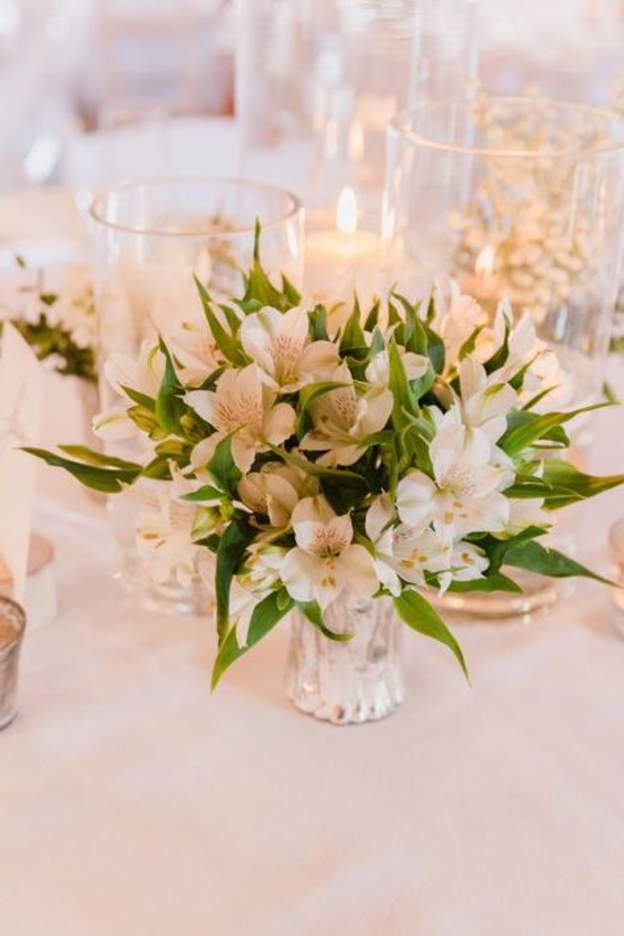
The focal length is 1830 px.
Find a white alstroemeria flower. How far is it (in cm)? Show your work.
Pixel: (457, 485)
Opposite edges: (441, 531), (474, 428)
Size in pixels = sqrt((474 - 441)**2 + (531 - 428)**2) = 108 px
True size ~ 4.7 cm
Distance = focal length * true size / size in pixels = 1830 * 4.7 / 108 = 79.6 cm
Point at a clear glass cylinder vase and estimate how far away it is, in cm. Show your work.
Pixel: (165, 308)
Opposite edges: (129, 589), (196, 178)
Size in pixels = sqrt((196 - 129)**2 + (589 - 178)**2) = 416 px
True size ~ 22.0 cm
Distance = focal length * true size / size in pixels = 1830 * 22.0 / 416 = 96.8 cm
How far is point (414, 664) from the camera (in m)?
0.952
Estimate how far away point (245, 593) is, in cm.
82.2
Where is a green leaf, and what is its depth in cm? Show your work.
Pixel: (229, 566)
Opposite edges: (220, 640), (240, 518)
Size in pixels = sqrt((240 - 220)**2 + (640 - 518)**2) = 124 px
True size ~ 5.5 cm
Distance = focal length * true size / size in pixels = 1830 * 5.5 / 124 = 81.2 cm
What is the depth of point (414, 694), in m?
0.928
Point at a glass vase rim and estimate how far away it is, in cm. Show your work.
Pixel: (194, 181)
Opposite edges: (88, 207), (302, 202)
Size in pixels = sqrt((302 - 88)**2 + (207 - 202)**2) = 214 px
True size ~ 11.2 cm
Distance = focal length * true size / size in pixels = 1830 * 11.2 / 214 = 95.8 cm
